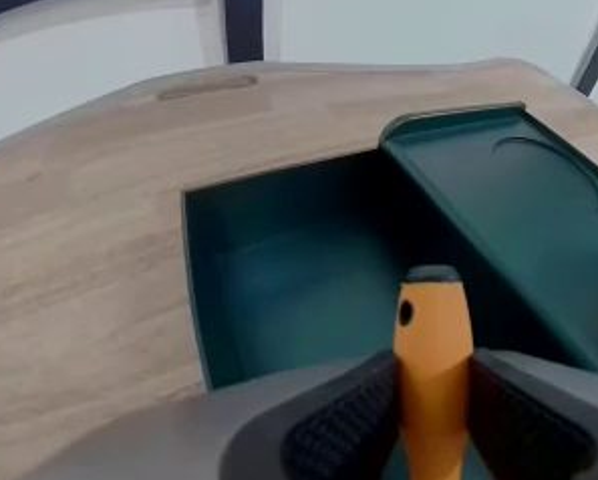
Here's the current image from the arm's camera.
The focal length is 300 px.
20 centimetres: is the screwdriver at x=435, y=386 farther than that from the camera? no
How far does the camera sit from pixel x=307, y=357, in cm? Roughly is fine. 15 centimetres, roughly.
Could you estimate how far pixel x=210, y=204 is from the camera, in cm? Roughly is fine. 17 centimetres or so.
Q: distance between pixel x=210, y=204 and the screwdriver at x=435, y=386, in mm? The distance is about 136 millimetres.
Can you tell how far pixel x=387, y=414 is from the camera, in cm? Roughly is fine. Around 10 centimetres.
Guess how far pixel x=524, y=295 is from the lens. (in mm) 96 millimetres.
